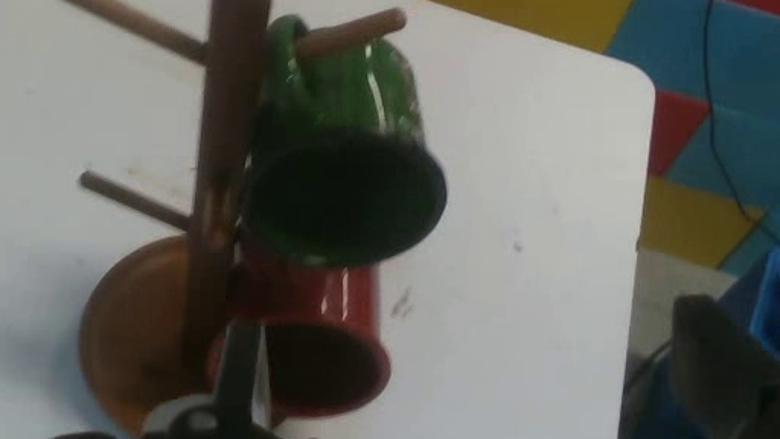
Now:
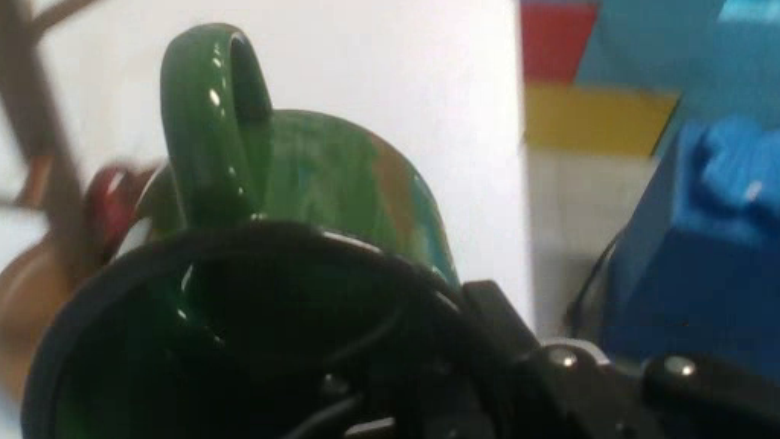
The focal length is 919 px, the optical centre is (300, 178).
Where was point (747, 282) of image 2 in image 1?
out of view
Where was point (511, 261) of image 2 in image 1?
[609, 363]
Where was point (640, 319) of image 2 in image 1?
[681, 429]
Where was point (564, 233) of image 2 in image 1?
hidden
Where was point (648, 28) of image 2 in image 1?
[755, 142]
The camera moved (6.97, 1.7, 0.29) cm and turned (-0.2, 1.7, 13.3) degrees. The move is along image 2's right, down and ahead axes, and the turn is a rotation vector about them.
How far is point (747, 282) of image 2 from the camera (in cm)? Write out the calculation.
In image 1: out of view, so can't triangulate
Estimated depth: about 102.9 cm
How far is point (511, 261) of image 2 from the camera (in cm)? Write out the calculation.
In image 1: (609, 363)
Lens distortion: small
Without the rotation = (609, 363) rotated by (0.2, -1.7, -13.3) degrees = (612, 286)
Parallax in x = 612 - 511 = 101 px
Pixels from centre = 612 - 300 = 312 px
Depth = (focal length * move right - pixels from centre * move ahead) / parallax = (919 * 6.97 - 312 * 0.29) / 101 = (6405.43 - 90.48) / 101 = 6314.95 / 101 = 62.5 cm
